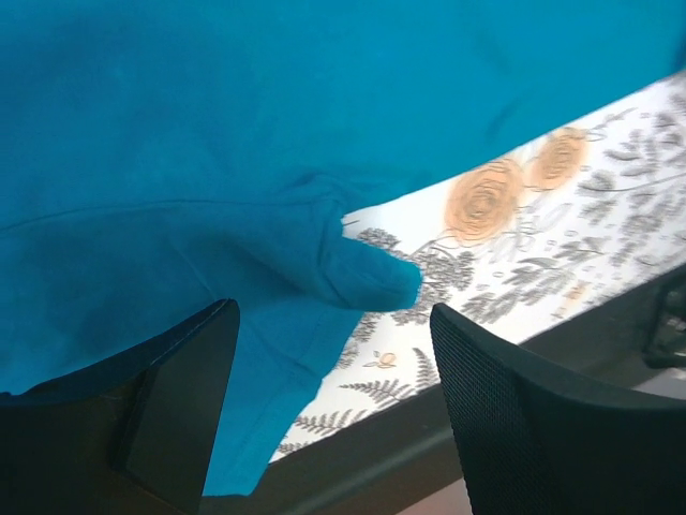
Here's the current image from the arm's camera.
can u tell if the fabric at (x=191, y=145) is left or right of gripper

Left

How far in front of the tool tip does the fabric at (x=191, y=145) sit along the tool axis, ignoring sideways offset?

Around 0.028 metres

